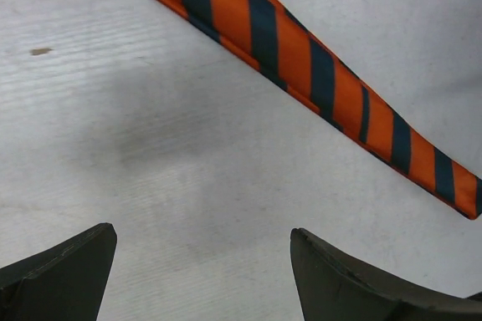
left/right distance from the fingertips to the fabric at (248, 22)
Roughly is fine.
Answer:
3 centimeters to the right.
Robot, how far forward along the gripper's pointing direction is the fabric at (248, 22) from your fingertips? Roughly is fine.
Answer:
15 centimeters.
